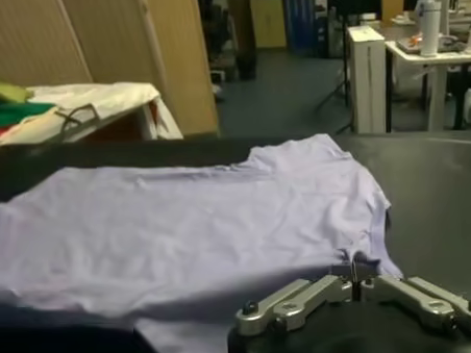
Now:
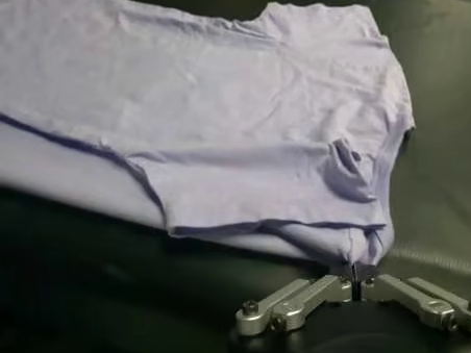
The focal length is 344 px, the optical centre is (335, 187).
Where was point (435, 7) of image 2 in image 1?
[369, 149]
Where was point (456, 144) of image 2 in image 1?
[417, 271]
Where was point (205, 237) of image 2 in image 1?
out of view
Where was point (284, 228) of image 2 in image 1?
out of view
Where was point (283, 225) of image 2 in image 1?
out of view
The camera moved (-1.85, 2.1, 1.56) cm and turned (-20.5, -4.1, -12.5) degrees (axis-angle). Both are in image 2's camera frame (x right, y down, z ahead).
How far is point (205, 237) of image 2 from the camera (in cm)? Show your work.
In image 1: out of view, so can't triangulate
Estimated depth ≈ 25.4 cm
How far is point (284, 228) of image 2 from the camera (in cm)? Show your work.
In image 1: out of view, so can't triangulate
Estimated depth ≈ 24.8 cm
